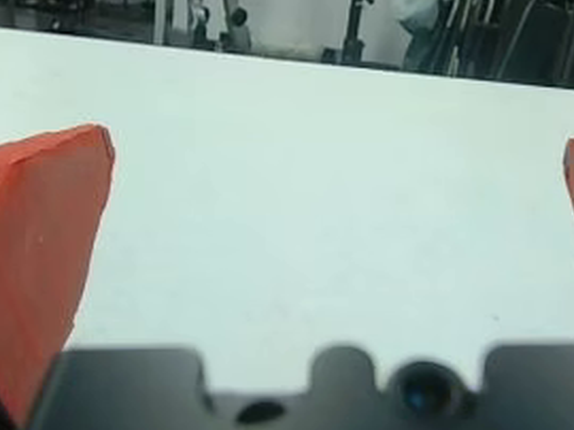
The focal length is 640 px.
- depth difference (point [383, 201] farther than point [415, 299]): 9.5 centimetres
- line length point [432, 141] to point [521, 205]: 11.4 centimetres
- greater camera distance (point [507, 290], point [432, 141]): point [432, 141]
